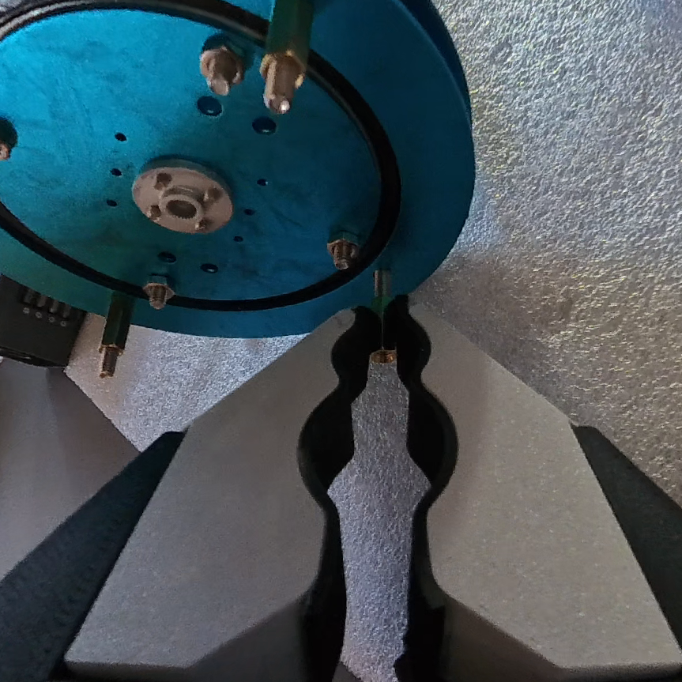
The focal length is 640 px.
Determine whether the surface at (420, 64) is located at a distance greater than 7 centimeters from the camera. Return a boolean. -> True
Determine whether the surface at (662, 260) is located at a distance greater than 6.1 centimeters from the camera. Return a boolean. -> True
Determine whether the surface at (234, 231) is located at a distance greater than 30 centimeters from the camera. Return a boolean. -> False
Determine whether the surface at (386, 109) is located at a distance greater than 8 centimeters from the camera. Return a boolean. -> True
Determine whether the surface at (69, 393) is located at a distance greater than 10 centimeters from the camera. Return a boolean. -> True
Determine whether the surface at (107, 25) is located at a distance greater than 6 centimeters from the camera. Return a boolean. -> True
